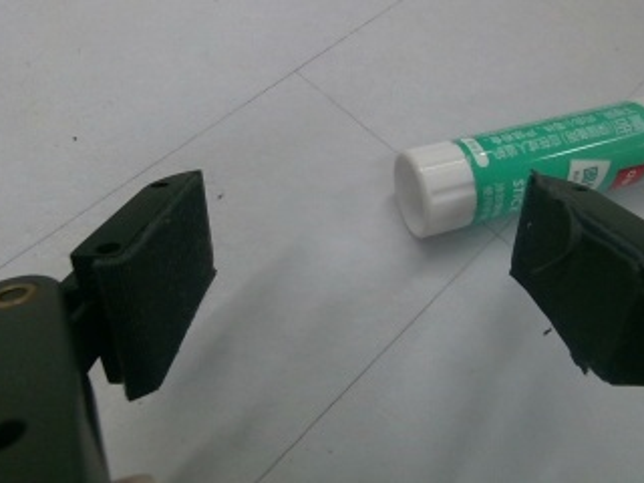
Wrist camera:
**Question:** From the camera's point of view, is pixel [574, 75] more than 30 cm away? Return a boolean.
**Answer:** False

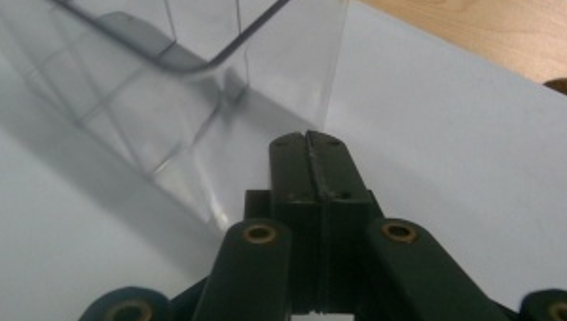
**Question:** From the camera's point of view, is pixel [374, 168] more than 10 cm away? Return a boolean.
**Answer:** True

